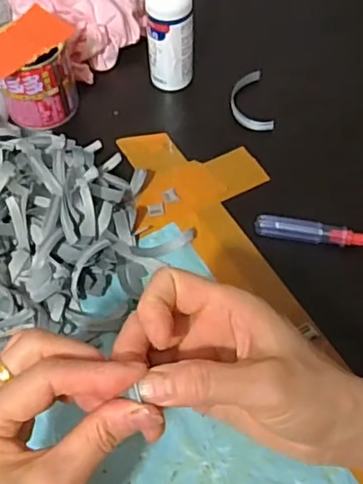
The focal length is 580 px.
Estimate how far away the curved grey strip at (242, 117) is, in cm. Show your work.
Opposite edges: (250, 72), (266, 131)
True size ~ 5.6 cm
Size in the image = sqrt((266 - 250)**2 + (131 - 72)**2) = 61 px
Distance from the camera = focal length * true size / size in the image = 580 * 5.6 / 61 = 53.2 cm
